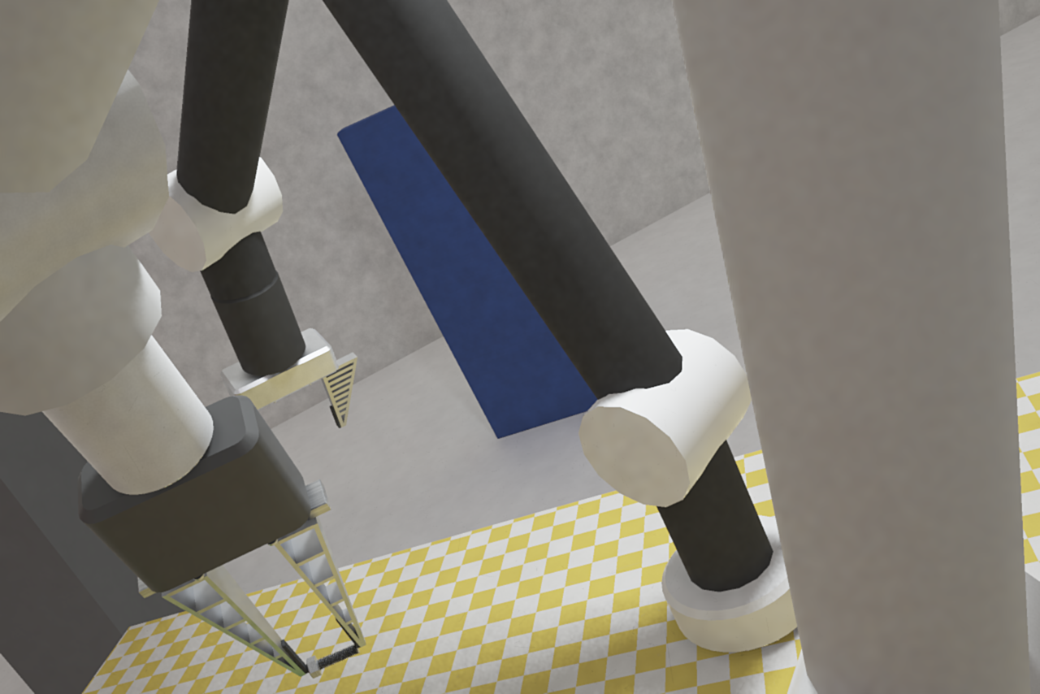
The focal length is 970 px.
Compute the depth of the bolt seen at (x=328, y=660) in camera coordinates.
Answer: 505 millimetres
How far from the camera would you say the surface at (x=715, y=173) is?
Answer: 230 millimetres
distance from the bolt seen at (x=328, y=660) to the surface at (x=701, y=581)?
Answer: 239 millimetres
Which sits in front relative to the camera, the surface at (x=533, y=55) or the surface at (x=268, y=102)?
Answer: the surface at (x=268, y=102)
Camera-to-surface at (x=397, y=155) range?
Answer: 2253 millimetres
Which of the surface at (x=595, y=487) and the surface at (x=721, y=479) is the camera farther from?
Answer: the surface at (x=595, y=487)
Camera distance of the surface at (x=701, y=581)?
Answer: 608 millimetres
